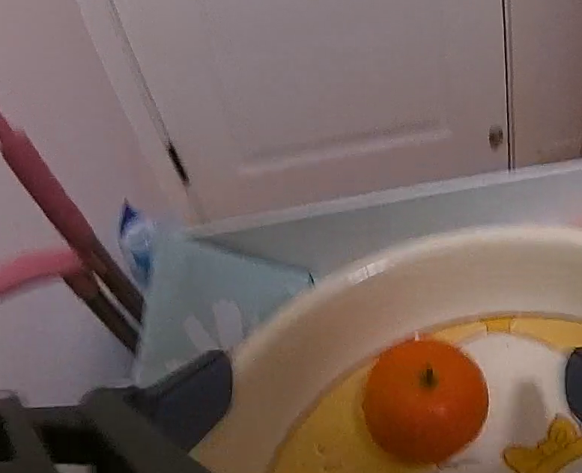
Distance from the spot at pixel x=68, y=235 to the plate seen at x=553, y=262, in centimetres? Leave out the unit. 29.8
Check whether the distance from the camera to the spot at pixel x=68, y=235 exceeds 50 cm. no
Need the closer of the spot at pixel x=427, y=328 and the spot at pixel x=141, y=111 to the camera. spot at pixel x=427, y=328
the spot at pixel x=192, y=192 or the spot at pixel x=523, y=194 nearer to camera spot at pixel x=523, y=194
